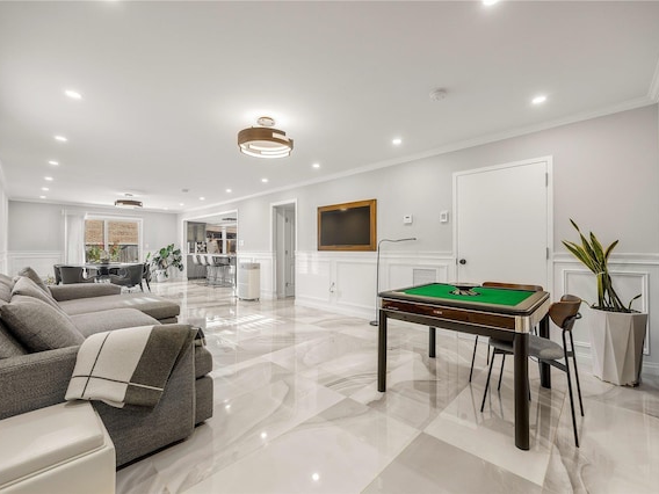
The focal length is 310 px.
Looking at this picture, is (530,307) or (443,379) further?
(443,379)

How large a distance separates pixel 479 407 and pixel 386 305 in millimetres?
973

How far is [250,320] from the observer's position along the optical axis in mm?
4941

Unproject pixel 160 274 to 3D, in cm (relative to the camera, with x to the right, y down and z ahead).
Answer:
(-581, 94, 1077)

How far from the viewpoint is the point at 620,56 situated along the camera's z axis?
7.10 feet

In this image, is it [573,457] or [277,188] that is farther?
[277,188]

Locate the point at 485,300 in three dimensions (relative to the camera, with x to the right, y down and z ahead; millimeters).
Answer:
(1095, 378, 2137)

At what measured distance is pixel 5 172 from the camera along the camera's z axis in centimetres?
560

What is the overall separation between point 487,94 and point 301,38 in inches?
68.4

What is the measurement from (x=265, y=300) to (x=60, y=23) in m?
5.61

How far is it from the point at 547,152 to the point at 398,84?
1.96 meters

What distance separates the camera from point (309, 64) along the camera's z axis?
2305mm

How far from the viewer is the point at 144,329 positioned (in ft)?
5.54

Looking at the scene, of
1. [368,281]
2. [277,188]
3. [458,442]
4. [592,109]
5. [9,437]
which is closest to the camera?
[9,437]

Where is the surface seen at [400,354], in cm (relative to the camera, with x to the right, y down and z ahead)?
(78, 117, 334)

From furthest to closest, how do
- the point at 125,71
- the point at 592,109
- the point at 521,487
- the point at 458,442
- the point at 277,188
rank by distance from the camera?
the point at 277,188, the point at 592,109, the point at 125,71, the point at 458,442, the point at 521,487

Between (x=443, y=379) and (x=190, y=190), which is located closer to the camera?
(x=443, y=379)

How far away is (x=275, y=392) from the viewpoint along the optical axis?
97.1 inches

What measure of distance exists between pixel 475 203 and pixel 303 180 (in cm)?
334

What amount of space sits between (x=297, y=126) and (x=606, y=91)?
9.48ft

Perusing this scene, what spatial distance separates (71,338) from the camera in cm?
167

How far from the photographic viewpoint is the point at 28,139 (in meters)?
3.93

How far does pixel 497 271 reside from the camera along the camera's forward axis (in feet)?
11.8
